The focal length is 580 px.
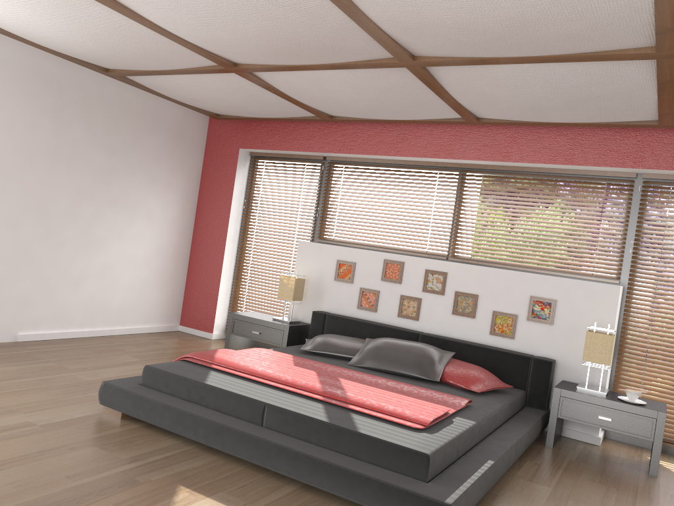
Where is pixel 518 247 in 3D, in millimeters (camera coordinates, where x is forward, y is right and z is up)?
(5021, 1560, 48)

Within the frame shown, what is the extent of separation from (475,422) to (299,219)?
3.32m

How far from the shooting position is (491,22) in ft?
8.95

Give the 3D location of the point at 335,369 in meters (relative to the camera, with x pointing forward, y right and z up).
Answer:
(4.01, -0.01, -0.80)

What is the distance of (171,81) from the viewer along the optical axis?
487 cm

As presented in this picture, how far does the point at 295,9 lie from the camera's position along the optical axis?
2984mm

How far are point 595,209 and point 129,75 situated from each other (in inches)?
158

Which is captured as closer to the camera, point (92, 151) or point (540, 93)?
point (540, 93)

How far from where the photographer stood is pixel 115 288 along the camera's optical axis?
5.78 m

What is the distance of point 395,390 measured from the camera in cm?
368

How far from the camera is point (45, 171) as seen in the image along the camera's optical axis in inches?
196

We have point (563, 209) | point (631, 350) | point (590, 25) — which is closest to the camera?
point (590, 25)

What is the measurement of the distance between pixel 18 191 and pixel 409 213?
3382 millimetres

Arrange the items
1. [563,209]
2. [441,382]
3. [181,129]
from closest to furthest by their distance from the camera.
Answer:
[441,382]
[563,209]
[181,129]

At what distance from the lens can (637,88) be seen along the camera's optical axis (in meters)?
3.45

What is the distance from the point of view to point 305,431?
2939mm

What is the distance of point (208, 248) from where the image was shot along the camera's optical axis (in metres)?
6.49

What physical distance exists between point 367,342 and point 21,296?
9.69ft

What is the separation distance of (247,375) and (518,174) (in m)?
2.97

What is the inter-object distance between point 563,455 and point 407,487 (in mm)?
1937

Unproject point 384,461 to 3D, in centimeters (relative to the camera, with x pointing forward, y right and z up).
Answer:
(272, 22, -97)

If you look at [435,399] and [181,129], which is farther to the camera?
[181,129]
